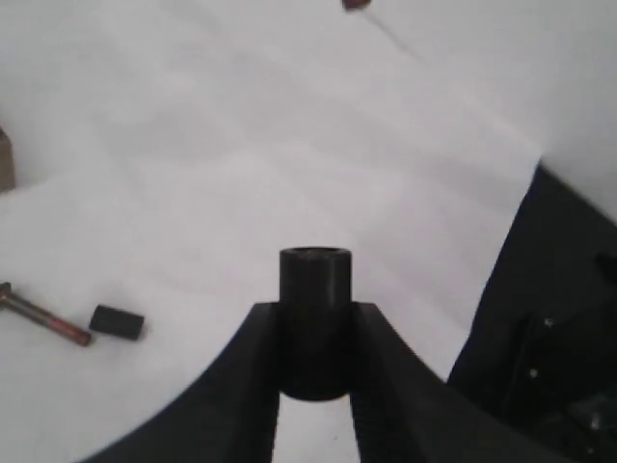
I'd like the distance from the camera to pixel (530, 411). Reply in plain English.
The range from the camera to pixel (530, 411) is 421 mm.
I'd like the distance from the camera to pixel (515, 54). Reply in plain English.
The range from the camera to pixel (515, 54) is 639 mm.
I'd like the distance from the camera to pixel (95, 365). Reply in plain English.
The range from the camera to pixel (95, 365) is 319 mm.
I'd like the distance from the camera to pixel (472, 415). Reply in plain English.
The range from the camera to pixel (472, 415) is 70 mm.
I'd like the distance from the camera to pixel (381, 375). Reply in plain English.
The range from the camera to pixel (381, 375) is 83 mm.
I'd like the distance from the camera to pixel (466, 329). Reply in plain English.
The range from the camera to pixel (466, 329) is 451 mm.
